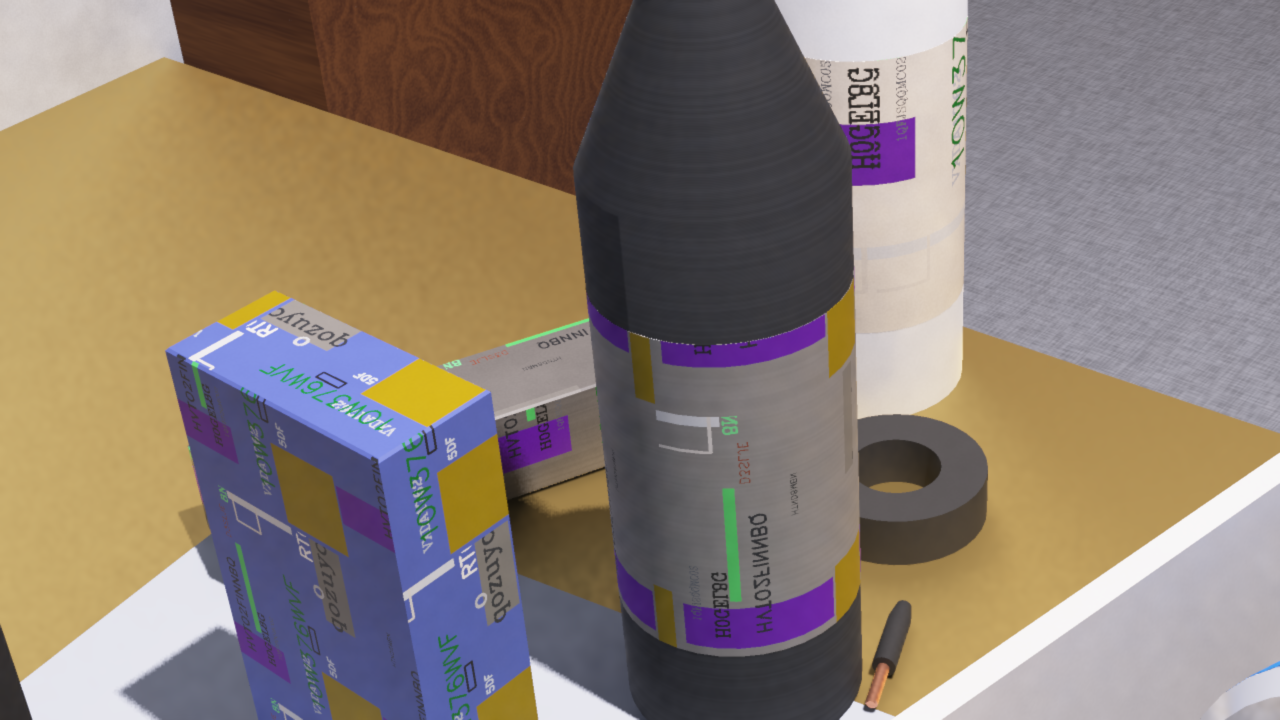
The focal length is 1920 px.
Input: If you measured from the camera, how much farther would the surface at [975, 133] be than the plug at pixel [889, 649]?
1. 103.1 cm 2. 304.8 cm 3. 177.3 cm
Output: 3.
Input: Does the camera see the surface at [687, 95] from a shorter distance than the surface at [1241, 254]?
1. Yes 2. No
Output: 1.
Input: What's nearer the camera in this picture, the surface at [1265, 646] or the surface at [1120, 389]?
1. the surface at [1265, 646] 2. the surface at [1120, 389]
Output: 1.
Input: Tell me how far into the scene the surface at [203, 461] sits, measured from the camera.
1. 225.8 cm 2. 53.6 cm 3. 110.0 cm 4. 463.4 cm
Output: 2.
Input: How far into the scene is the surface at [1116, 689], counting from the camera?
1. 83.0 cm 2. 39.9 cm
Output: 2.
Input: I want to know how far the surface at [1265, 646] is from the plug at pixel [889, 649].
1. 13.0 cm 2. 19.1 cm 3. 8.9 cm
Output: 2.
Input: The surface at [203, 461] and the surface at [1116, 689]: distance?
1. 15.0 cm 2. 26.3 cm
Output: 2.
